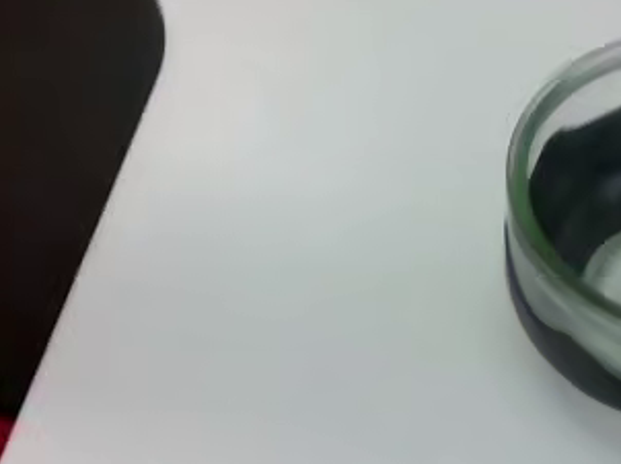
distance from camera to the spot at (315, 317)?

Looks like 28.0 cm.

Quick one: depth of the spot at (545, 294)?

Looks like 23.4 cm.

Between the spot at (545, 294) and the spot at (504, 103), how far is it?

Just about 8.7 cm.

Checking: how far is the spot at (315, 317) from the spot at (369, 1)?

Best guess: 9.9 cm.

What distance is the spot at (504, 103) from the camera at?

It's about 30.9 cm away.

